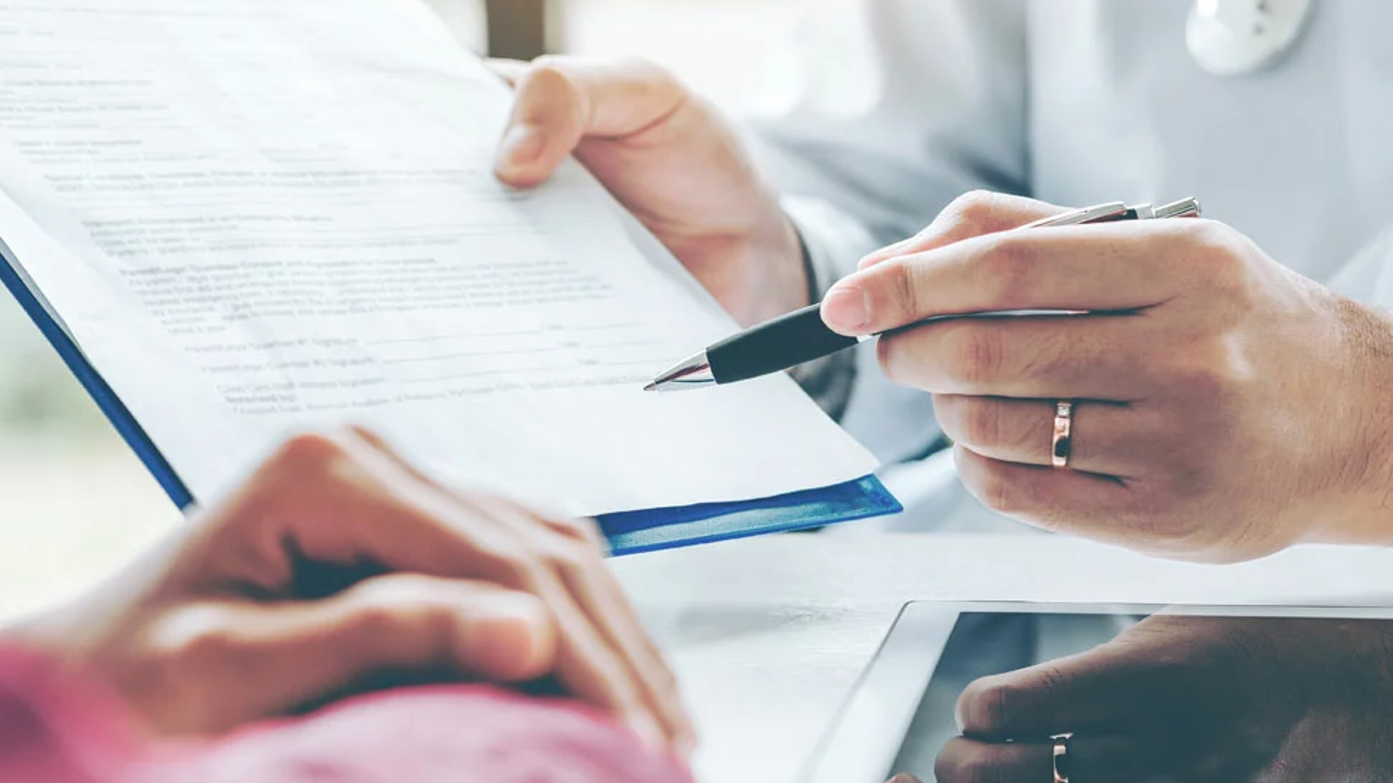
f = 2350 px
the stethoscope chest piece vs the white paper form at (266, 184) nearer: The white paper form.
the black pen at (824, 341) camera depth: 0.503m.
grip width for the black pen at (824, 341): 0.012m.
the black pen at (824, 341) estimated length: 0.126m.
